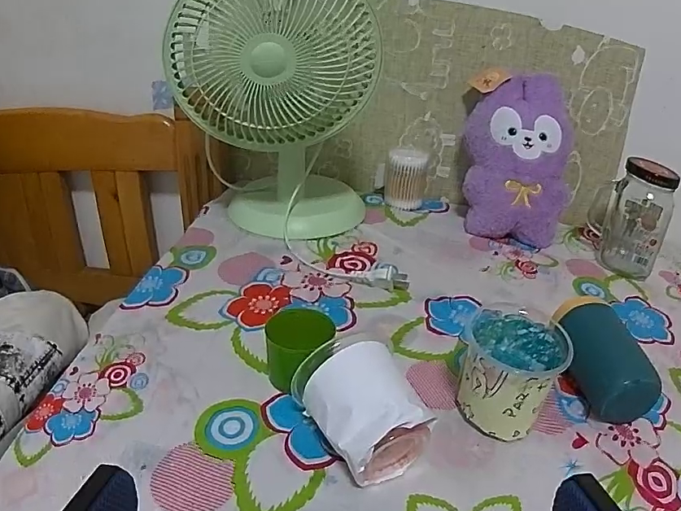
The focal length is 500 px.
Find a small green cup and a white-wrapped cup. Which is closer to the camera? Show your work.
Small green cup: at (299, 341), depth ≈ 38.0 cm
White-wrapped cup: at (366, 410), depth ≈ 29.3 cm
Comparison: 29.3 < 38.0
Closer: white-wrapped cup
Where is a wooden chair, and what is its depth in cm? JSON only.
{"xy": [69, 198], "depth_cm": 77.1}
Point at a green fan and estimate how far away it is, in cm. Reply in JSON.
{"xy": [277, 85], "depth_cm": 43.5}
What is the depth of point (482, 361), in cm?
32.2
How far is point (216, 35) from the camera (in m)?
0.410
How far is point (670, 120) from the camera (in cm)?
56.5
